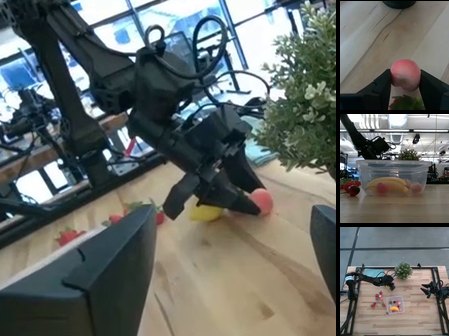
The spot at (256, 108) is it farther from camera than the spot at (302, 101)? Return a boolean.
true
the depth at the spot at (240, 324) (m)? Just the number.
0.292
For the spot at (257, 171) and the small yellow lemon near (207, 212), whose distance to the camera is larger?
spot at (257, 171)
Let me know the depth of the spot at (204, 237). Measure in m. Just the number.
0.441
